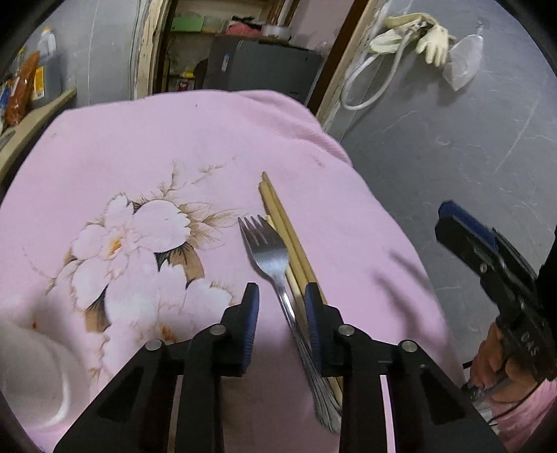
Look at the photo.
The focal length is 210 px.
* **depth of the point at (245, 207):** 0.18 metres
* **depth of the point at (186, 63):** 1.21 metres
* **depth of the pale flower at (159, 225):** 0.14 metres
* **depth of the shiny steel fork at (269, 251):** 0.15 metres
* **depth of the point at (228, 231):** 0.16 metres
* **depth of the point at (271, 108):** 0.29 metres
